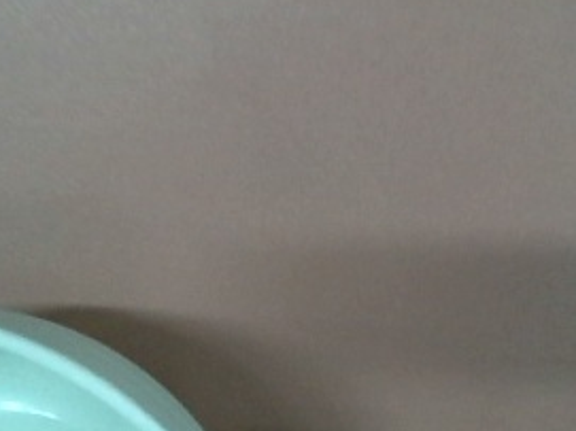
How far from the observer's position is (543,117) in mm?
182

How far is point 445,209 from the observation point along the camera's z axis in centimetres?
18.7

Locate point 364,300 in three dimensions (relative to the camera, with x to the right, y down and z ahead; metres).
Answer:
(0.018, 0.020, 0.191)

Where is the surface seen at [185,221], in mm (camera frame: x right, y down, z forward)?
(-24, 1, 192)

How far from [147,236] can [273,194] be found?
3.1cm

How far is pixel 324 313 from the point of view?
0.631 feet

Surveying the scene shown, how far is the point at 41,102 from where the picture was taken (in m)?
0.19

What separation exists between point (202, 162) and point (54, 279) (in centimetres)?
4.6

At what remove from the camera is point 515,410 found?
19.2 cm

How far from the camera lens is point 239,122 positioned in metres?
0.19

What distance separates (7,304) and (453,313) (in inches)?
4.17

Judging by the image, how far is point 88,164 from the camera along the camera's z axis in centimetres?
19.2

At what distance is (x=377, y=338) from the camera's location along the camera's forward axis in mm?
192

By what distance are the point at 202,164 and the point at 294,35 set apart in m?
0.04

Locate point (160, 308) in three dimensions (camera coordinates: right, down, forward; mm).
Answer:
(-30, 22, 195)

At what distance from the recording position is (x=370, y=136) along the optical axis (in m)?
0.19

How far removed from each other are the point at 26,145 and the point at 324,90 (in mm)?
70

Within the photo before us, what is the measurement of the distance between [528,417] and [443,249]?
0.04 m
